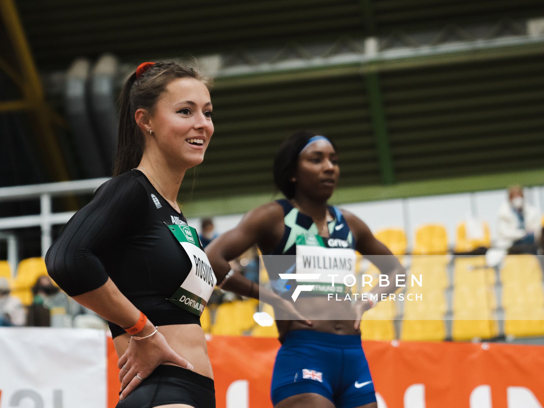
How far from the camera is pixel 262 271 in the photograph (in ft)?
43.7

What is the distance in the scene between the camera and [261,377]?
8.62 meters

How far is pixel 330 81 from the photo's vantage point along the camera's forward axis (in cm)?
2804

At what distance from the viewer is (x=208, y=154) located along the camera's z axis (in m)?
30.6

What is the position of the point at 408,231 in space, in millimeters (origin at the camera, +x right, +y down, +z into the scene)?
(2513, 514, 25072)

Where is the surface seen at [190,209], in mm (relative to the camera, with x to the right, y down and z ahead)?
(-1792, 122, 29844)

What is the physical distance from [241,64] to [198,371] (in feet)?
79.7

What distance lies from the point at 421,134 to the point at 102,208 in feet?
84.5

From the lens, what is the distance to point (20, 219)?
84.1 ft

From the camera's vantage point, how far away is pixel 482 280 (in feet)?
52.1

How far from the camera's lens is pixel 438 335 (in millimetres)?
16567

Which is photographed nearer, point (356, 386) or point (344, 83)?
point (356, 386)

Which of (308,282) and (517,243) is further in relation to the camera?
(517,243)

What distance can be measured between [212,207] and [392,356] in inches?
841

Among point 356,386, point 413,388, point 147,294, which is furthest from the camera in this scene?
point 413,388

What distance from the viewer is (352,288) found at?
6.99 metres

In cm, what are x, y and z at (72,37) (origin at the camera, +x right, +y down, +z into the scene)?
(-428, -357, 2909)

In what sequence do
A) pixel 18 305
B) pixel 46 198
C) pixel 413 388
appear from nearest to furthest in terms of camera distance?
pixel 413 388
pixel 18 305
pixel 46 198

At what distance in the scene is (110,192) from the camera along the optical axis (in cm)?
379

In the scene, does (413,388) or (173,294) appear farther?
(413,388)

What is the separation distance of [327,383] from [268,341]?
107 inches

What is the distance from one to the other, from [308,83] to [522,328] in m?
13.2

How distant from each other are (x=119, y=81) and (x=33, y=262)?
7433 mm
